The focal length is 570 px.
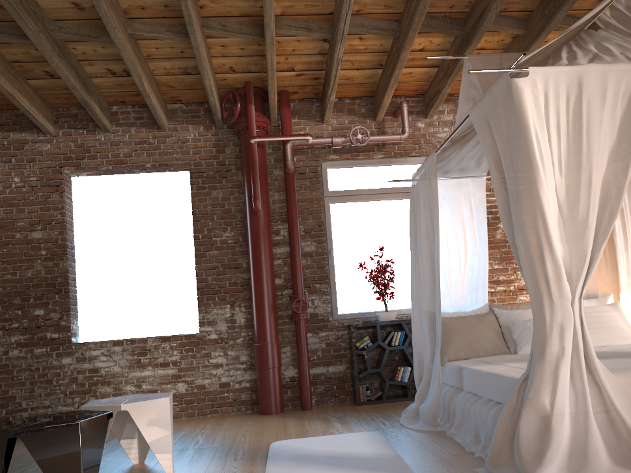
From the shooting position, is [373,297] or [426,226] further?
[373,297]

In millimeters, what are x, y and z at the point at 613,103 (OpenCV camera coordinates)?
(1546, -692, 2974)

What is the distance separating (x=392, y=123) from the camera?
657 centimetres

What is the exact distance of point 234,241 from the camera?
20.5ft

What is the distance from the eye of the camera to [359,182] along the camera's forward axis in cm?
654

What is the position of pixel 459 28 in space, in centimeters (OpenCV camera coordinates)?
(127, -183, 518)

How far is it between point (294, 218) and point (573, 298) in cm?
365

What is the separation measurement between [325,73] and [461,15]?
1.42 meters

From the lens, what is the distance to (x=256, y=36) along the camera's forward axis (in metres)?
5.05

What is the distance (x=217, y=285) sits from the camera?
6176 mm

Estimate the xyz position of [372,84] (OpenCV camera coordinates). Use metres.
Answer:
(0.60, -1.63, 6.29)

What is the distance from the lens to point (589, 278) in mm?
2807

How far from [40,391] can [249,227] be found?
2703mm

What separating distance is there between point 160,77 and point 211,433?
3447mm

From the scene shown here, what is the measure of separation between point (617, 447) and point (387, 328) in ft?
11.9

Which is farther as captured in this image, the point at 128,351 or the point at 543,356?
the point at 128,351

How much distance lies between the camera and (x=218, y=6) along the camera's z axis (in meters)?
4.80

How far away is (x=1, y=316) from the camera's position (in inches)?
236

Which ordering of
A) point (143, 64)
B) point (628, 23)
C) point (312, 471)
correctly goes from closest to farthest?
1. point (312, 471)
2. point (628, 23)
3. point (143, 64)

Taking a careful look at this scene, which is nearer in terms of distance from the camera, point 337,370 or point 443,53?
point 443,53

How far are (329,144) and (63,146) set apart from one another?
281 centimetres

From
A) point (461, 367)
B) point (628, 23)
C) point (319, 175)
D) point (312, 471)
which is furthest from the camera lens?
point (319, 175)

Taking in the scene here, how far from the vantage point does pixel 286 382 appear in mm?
6057
